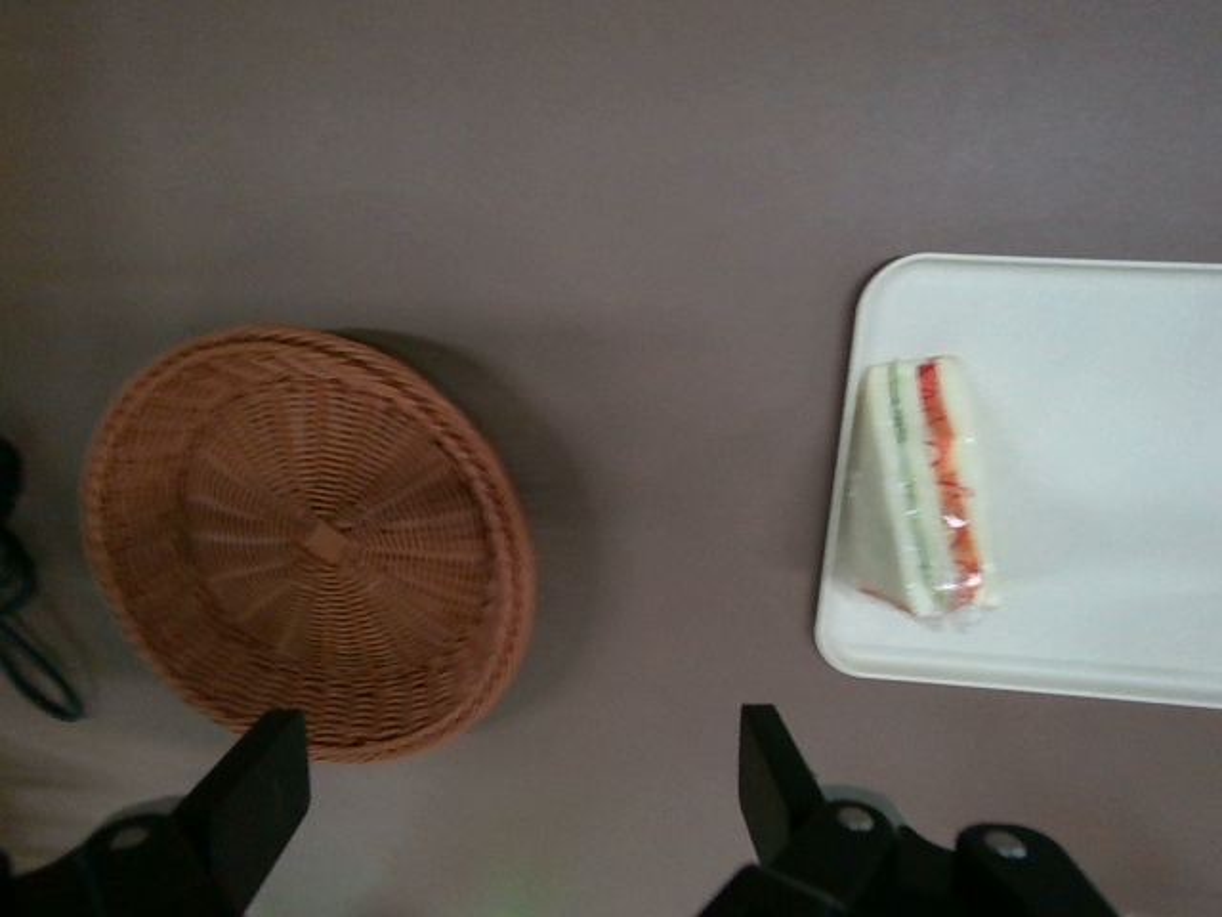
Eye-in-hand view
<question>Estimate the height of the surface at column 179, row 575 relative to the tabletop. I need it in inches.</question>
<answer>0.9 inches.</answer>
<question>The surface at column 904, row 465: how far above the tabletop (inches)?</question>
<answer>1.9 inches.</answer>
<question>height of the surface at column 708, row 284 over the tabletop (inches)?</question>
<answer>0.0 inches.</answer>
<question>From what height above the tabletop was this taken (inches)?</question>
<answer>17.3 inches.</answer>
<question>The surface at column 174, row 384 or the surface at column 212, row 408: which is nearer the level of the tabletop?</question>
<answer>The surface at column 212, row 408.</answer>
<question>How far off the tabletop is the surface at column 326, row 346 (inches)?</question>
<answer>1.9 inches.</answer>
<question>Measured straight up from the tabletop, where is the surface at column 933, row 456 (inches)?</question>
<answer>1.8 inches.</answer>
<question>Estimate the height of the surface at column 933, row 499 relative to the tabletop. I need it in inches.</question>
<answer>2.5 inches.</answer>
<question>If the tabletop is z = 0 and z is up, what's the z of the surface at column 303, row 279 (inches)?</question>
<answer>0.0 inches.</answer>
